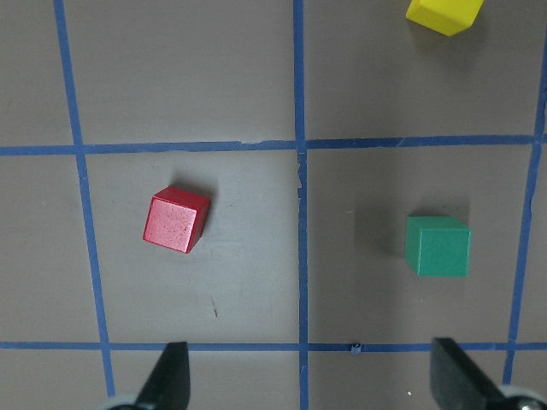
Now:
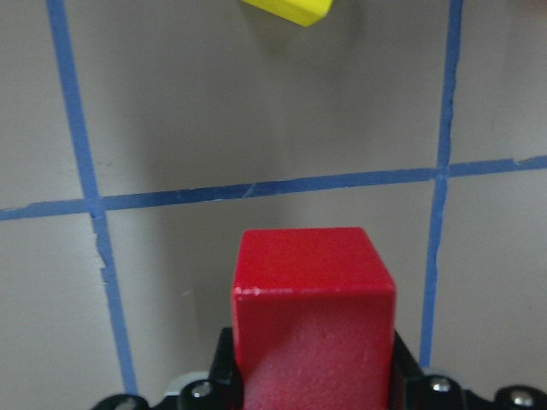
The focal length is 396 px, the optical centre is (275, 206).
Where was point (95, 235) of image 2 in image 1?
[298, 165]
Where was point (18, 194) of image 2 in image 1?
[257, 134]
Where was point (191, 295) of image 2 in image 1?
[352, 213]
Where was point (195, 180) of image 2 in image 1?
[366, 133]
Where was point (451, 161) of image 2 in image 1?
[545, 132]
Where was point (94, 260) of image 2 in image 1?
[295, 182]
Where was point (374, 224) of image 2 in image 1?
[486, 173]
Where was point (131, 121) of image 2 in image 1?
[332, 92]
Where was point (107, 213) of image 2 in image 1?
[308, 150]
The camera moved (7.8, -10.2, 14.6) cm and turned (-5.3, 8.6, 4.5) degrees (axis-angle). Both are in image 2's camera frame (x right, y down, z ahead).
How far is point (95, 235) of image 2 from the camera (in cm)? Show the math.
In image 1: (298, 165)
Lens distortion: small
Corrected for the turn = (298, 165) rotated by (5.3, -8.6, -4.5) degrees = (234, 128)
Shift in x = 234 - 95 = 139 px
Pixels from centre = 234 - 275 = -41 px
Depth = (focal length · move right - pixels from centre · move ahead) / shift = (396 · 7.8 - (-41) · 14.6) / 139 = (3088.8 - (-598.6)) / 139 = 3687.4 / 139 = 26.5 cm
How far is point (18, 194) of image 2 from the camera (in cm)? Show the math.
In image 1: (257, 134)
Lens distortion: small
Corrected for the turn = (257, 134) rotated by (5.3, -8.6, -4.5) degrees = (188, 98)
Shift in x = 188 - 18 = 170 px
Pixels from centre = 188 - 275 = -87 px
Depth = (focal length · move right - pixels from centre · move ahead) / shift = (396 · 7.8 - (-87) · 14.6) / 170 = (3088.8 - (-1270.2)) / 170 = 4359 / 170 = 25.6 cm
